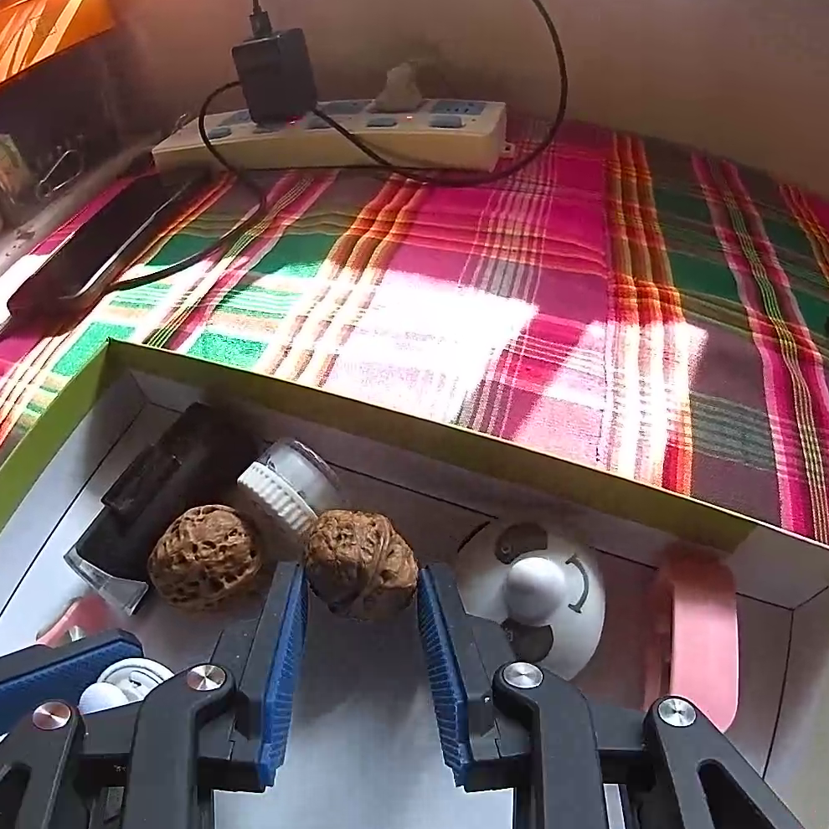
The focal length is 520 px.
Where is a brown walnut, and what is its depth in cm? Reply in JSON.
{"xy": [361, 563], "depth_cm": 11.1}
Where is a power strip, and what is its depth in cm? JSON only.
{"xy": [336, 136], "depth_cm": 28.0}
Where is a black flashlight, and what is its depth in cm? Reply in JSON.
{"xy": [160, 496], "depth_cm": 13.8}
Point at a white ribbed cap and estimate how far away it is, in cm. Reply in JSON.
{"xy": [285, 487], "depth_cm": 12.8}
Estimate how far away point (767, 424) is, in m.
0.145
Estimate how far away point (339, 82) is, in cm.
35.7
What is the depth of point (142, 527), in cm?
13.4
